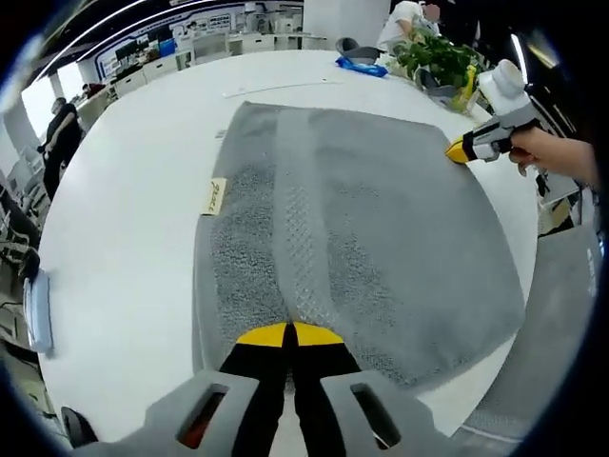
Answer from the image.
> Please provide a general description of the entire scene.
A grey towel with a small label on its edge lies on a white table, with yellow-tipped gripper jaws at the bottom of the view. On the right, a hand holds a second yellow-tipped device near a corner of the towel, and a leafy green plant stands behind it. People, chairs and white furniture are visible in the background of the room.
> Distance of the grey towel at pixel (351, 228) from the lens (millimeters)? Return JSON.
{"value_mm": 152}
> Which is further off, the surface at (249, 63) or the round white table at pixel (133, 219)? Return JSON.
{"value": "surface at (249, 63)"}
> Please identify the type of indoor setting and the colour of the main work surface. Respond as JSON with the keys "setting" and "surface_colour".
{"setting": "office or laboratory workspace", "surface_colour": "white"}
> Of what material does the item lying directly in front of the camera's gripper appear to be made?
It appears to be made of a soft, woven textile such as terry cloth.
